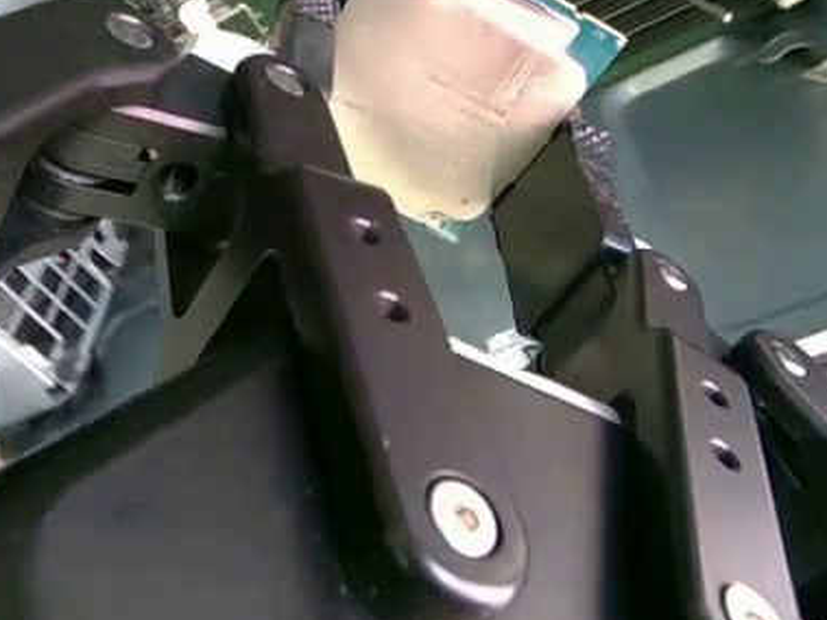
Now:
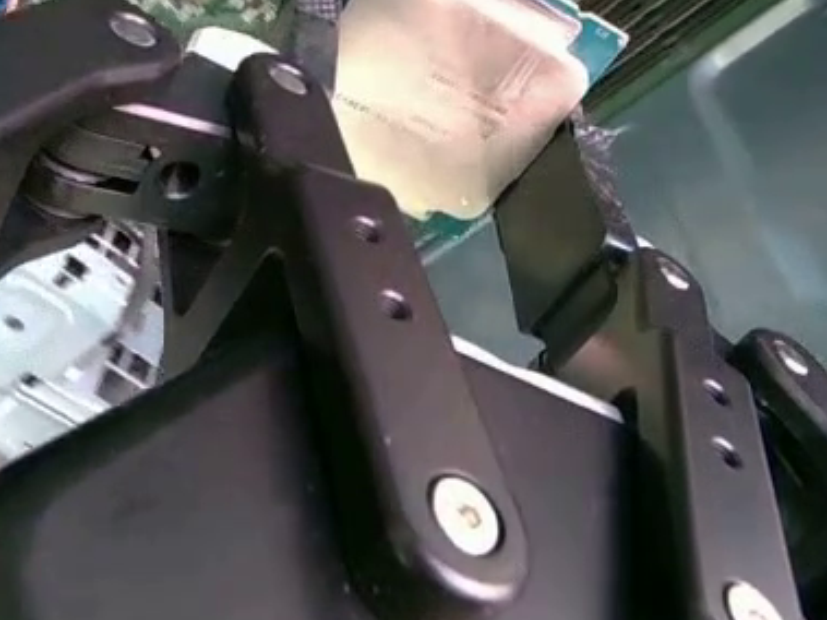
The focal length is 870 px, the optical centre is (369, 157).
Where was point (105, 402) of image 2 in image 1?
out of view
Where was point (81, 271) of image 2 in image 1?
out of view
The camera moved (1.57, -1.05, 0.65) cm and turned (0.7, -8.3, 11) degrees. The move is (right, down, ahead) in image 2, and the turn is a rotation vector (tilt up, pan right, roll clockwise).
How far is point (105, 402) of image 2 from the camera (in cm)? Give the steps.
Same point in image 1: out of view, so can't triangulate
Estimated depth: about 31.7 cm
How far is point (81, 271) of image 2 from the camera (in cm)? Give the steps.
Same point in image 1: out of view, so can't triangulate
Estimated depth: about 27.6 cm
